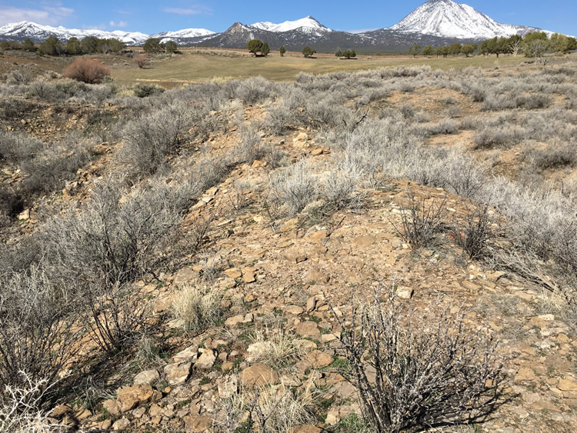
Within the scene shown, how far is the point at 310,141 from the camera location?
7379 millimetres

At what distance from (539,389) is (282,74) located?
39.4 meters

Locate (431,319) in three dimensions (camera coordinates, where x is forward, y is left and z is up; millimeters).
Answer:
(2424, -1106, -795)

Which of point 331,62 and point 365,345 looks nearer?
point 365,345

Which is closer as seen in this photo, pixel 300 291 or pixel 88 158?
pixel 300 291

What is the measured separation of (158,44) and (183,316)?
253 ft

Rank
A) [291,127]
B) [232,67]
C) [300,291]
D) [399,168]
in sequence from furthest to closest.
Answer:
[232,67], [291,127], [399,168], [300,291]

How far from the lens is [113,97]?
15.3 metres

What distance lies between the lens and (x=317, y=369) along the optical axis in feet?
7.09

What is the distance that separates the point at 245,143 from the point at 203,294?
180 inches

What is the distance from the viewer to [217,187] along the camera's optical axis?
231 inches

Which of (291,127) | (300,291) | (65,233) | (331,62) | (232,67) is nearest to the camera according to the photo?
(300,291)

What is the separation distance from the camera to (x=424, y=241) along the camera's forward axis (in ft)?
11.0

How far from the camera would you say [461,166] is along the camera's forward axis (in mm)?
5988

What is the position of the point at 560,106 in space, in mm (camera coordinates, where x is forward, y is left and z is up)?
(12555, -10859, 4393)

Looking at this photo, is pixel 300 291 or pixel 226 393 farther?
pixel 300 291

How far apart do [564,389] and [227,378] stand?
6.71 ft

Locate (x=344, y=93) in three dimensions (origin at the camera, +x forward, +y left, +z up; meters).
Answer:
(16.34, -2.90, 6.40)

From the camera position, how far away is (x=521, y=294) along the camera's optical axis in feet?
8.91

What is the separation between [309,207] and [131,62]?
177 ft

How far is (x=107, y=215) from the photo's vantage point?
4.10 m

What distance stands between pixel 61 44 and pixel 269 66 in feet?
129

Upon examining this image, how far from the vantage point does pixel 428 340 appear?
5.49 feet
